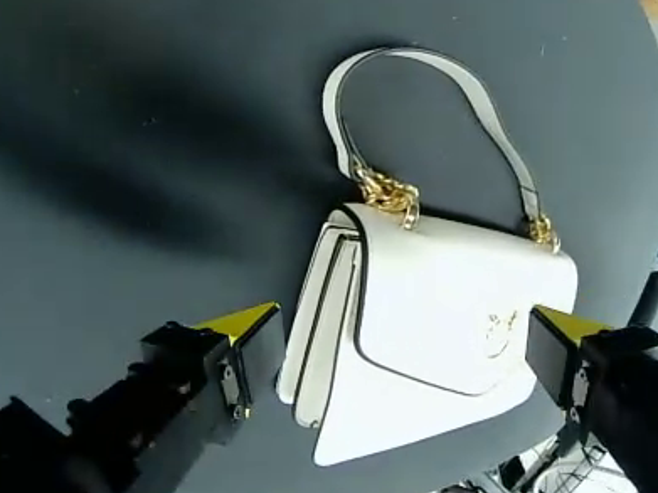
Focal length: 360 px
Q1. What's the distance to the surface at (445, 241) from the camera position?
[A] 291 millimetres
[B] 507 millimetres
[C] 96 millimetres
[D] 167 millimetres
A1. [D] 167 millimetres

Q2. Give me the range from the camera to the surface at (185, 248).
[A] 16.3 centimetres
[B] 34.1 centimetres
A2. [A] 16.3 centimetres

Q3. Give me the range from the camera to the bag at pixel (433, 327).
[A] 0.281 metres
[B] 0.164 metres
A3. [B] 0.164 metres

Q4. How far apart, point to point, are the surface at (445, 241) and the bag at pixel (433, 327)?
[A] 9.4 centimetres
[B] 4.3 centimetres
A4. [B] 4.3 centimetres

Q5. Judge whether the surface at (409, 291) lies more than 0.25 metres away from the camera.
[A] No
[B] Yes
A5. [A] No

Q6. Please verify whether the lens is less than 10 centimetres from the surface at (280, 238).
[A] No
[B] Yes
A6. [A] No

